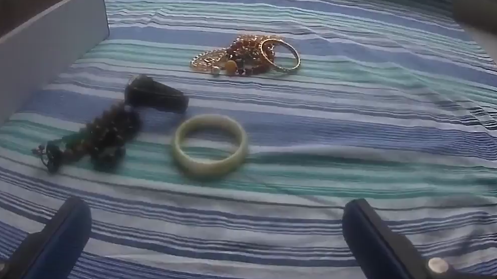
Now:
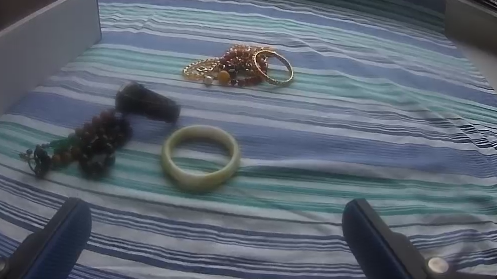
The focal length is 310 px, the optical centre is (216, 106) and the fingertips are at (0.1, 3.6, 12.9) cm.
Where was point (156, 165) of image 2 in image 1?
[166, 154]
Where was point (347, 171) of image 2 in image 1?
[356, 155]
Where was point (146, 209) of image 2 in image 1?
[157, 198]
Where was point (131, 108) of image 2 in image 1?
[140, 101]
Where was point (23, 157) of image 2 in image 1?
[36, 153]
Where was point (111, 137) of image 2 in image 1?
[121, 129]
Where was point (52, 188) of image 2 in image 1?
[65, 182]
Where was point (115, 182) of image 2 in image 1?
[126, 173]
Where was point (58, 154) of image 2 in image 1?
[70, 148]
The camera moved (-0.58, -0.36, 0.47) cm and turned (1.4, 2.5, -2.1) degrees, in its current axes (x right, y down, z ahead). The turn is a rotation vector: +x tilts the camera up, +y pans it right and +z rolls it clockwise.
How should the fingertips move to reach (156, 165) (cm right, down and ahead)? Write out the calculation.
Match in image 1: (166, 154)
Lens distortion: small
Without the rotation = (166, 154) rotated by (-1.4, -2.5, 2.1) degrees = (150, 160)
Parallax in x = 150 − 156 = -6 px, too small to triangulate
Depth by eye ≈ 29.4 cm
Right of the camera ≈ -5.8 cm
Down from the camera ≈ 5.7 cm
Offset = (right, down, depth) − fingertips = (-5.8, 5.7, 29.4) − (0.1, 3.6, 12.9) = (-5.9, 2.1, 16.5) cm
Between the fingers? no
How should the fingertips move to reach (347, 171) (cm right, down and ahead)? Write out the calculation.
Match in image 1: (356, 155)
Lens distortion: too large to triangulate
Depth by eye ≈ 29.4 cm
Right of the camera ≈ 13.6 cm
Down from the camera ≈ 6.6 cm
Offset = (right, down, depth) − fingertips = (13.6, 6.6, 29.4) − (0.1, 3.6, 12.9) = (13.5, 3.0, 16.5) cm
Between the fingers? no
